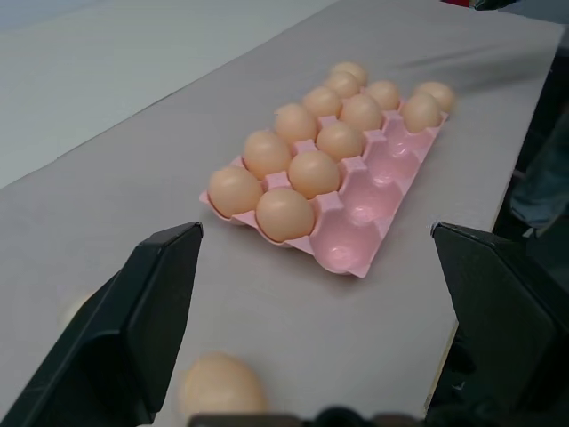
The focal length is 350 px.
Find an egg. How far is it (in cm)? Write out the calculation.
Pixel: (285, 213)
Edge pixels: (257, 220), (311, 207)
Size in pixels = √((311 - 257)² + (220 - 207)²) = 56 px
Actual size ≈ 3.9 cm
Distance = focal length × actual size / size in pixels = 350 × 3.9 / 56 = 24.4 cm
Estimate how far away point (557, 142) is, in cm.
89.7
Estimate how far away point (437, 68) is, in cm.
46.9
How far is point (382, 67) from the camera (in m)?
0.47
